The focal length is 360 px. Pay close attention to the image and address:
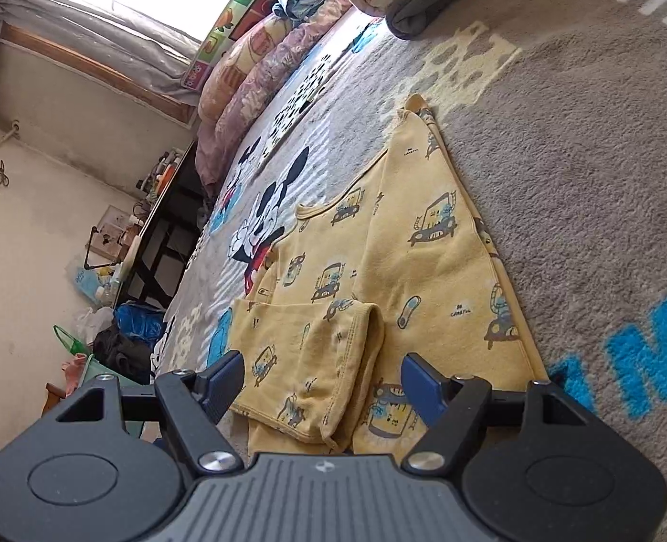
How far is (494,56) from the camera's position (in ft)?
0.67

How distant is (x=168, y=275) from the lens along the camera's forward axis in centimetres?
202.5

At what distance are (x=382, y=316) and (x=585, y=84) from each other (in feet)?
0.54

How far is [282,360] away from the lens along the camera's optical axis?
25.1 centimetres

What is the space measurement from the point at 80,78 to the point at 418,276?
223.2 cm

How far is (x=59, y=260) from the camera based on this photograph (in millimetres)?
1560

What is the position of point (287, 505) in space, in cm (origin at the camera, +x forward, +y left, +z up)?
(4.3, 0.6, -3.4)

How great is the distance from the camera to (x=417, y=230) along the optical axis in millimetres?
183

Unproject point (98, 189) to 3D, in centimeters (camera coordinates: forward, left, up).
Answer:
(193.9, 154.8, 54.2)

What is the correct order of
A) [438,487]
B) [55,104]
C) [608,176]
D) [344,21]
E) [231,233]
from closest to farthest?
[438,487]
[608,176]
[231,233]
[344,21]
[55,104]

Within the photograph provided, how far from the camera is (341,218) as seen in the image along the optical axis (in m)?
0.27

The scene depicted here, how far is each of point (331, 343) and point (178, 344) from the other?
0.52m

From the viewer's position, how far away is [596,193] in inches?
4.44

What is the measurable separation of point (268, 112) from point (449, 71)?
95.5 cm

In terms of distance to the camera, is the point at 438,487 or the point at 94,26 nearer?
the point at 438,487

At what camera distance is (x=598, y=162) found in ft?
0.38

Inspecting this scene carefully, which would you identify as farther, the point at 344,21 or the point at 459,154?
the point at 344,21

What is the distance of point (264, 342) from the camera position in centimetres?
28.5

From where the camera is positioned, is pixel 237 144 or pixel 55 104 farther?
pixel 55 104

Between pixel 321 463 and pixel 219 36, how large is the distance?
1.77 meters

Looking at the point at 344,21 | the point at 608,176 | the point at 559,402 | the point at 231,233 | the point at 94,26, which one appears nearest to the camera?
the point at 559,402

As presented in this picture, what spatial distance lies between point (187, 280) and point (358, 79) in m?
0.66

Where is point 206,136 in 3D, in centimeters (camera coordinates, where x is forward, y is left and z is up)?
(140.4, 54.6, 58.7)
